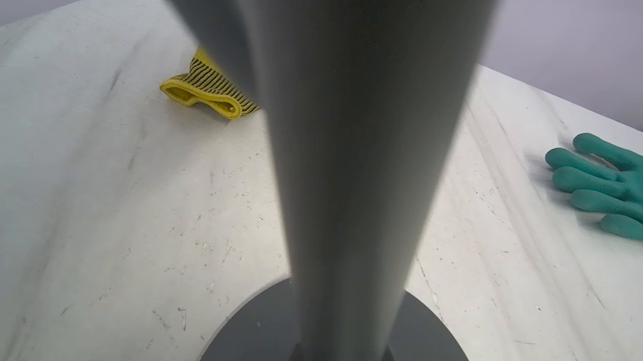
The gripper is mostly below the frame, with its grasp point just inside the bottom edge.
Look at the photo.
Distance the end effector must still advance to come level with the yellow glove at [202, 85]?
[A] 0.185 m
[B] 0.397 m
A
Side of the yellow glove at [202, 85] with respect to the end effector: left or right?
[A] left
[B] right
A
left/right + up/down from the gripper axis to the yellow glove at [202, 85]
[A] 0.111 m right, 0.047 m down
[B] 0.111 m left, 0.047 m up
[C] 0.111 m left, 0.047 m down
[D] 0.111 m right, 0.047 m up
B
